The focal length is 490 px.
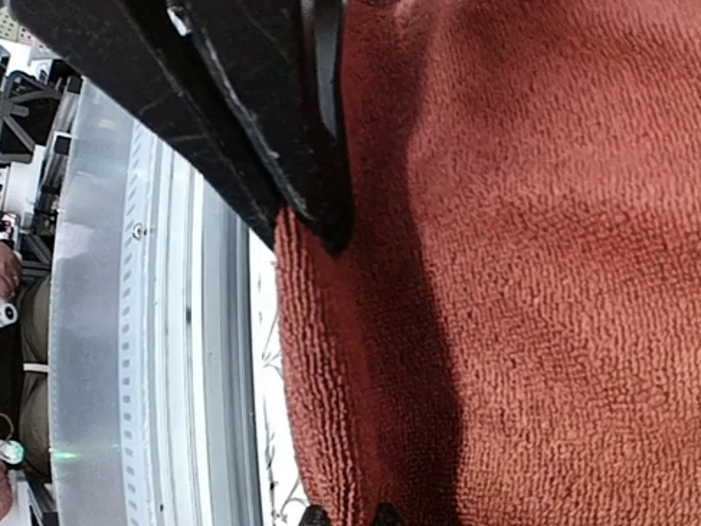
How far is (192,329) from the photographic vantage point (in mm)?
208

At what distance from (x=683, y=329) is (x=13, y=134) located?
2592 mm

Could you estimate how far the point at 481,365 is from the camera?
3.45 inches

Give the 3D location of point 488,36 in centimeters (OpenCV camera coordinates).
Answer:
(2.9, -4.8, 9.4)

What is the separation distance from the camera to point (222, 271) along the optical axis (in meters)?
0.212

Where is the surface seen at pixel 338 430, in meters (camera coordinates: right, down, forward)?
(-0.002, 0.030, 0.085)

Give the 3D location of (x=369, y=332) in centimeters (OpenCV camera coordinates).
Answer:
(0.4, 1.4, 10.1)

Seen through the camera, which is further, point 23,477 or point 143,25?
point 23,477

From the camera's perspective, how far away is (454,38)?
10.0cm

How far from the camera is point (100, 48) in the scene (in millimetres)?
62

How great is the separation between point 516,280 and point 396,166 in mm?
39

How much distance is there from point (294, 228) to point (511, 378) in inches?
1.92

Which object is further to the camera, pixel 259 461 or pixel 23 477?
pixel 23 477

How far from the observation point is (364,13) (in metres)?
0.119

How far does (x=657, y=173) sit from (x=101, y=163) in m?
0.455

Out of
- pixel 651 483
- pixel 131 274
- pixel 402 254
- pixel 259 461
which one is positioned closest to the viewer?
pixel 651 483

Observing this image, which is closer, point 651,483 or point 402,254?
point 651,483

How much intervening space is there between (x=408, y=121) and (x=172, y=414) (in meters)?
0.179

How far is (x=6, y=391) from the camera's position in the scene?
29.21 inches

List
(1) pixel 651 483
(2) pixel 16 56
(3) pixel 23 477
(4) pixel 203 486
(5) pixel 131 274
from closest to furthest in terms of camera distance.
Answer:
(1) pixel 651 483
(4) pixel 203 486
(5) pixel 131 274
(3) pixel 23 477
(2) pixel 16 56

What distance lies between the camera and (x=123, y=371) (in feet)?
0.908

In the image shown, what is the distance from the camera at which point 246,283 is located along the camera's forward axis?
0.215m

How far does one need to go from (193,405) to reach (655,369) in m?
0.184
